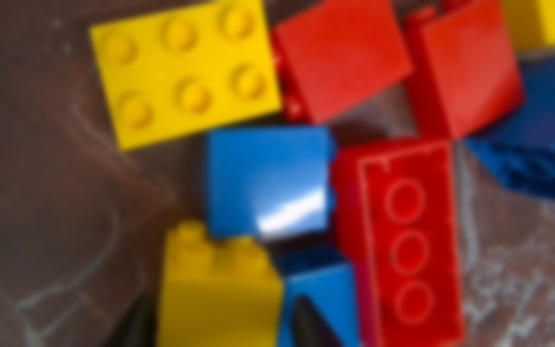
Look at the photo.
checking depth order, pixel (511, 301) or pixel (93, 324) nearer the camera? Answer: pixel (93, 324)
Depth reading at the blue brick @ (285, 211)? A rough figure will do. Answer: 0.10 m
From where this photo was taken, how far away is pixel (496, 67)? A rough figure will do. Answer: 0.12 m
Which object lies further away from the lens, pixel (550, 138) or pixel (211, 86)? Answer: pixel (550, 138)
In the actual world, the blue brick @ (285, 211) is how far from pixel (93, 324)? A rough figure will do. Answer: 0.08 m
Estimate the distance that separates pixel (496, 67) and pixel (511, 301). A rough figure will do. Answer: 0.10 m
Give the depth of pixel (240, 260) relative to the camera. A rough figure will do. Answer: 0.09 m
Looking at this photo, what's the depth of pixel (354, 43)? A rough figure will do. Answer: 0.10 m
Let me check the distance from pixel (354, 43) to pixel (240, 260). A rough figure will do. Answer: 0.07 m
